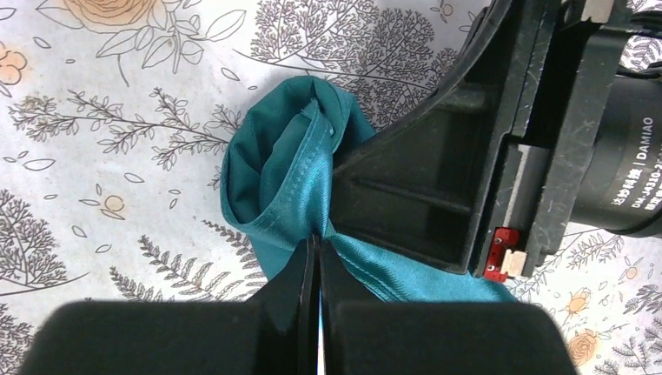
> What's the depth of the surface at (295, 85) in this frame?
about 16.6 centimeters
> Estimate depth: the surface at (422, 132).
about 14.1 centimeters
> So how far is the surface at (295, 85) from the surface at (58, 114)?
about 9.8 centimeters
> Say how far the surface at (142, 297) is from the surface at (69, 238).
about 4.1 centimeters
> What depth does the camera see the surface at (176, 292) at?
about 17.6 centimeters
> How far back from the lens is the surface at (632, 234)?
about 13.7 centimeters
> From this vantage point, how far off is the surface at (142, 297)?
about 17.2 centimeters
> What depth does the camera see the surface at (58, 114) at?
about 15.0 centimeters
